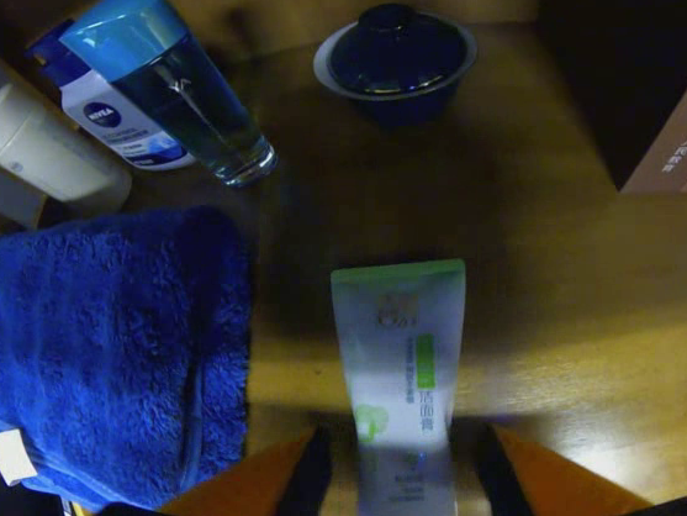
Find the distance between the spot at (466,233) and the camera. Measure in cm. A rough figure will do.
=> around 17 cm
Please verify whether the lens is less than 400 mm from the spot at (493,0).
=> yes
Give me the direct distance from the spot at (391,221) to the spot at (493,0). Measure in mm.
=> around 178 mm
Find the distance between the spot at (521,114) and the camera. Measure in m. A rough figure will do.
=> around 0.18 m
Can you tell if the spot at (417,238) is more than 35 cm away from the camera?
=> no
